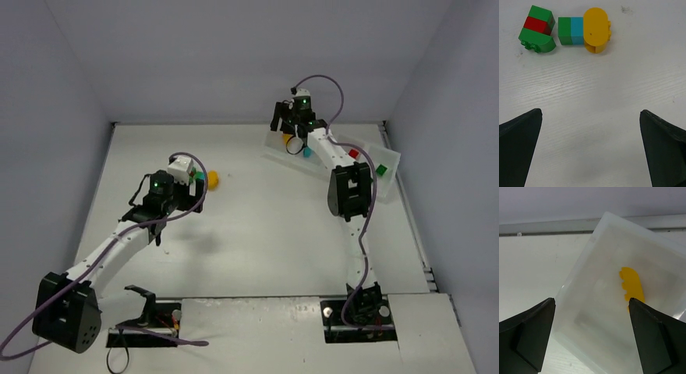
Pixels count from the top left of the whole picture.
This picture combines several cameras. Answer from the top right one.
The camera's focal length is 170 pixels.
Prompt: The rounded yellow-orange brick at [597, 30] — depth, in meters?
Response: It's 0.26 meters away.

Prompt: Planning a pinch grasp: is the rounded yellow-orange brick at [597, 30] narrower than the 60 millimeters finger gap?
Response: Yes.

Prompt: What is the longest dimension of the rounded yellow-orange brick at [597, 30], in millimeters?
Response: Probably 68 millimeters.

